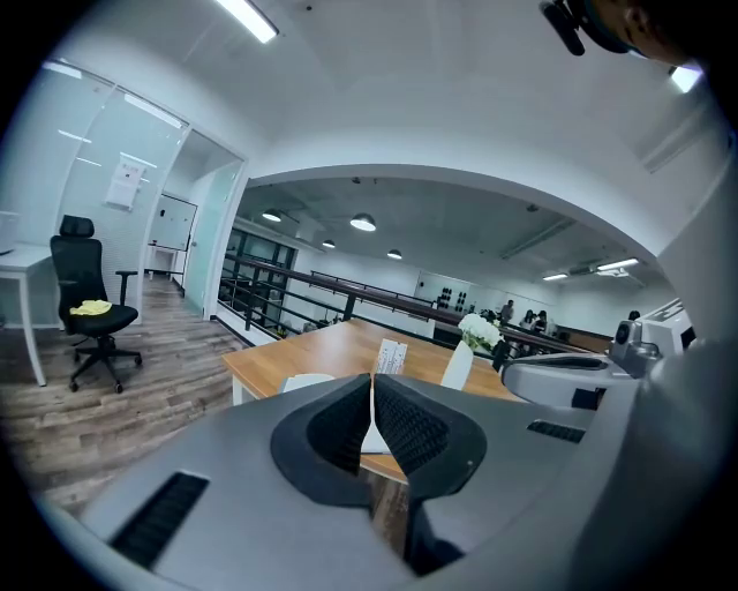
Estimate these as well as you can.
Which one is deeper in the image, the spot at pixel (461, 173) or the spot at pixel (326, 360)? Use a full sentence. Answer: In this photo, of the spot at pixel (326, 360) and the spot at pixel (461, 173), the more distant one is the spot at pixel (461, 173).
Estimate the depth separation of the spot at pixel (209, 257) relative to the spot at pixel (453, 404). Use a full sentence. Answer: Seen from the camera, the spot at pixel (209, 257) lies further off than the spot at pixel (453, 404) by about 1.86 metres.
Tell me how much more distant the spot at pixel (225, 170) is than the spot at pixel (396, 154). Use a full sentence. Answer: The spot at pixel (225, 170) sits deeper in the scene than the spot at pixel (396, 154), by 0.54 metres.
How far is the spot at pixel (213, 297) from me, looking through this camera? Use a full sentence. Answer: The distance between the camera and the spot at pixel (213, 297) comes out to 2.01 metres.
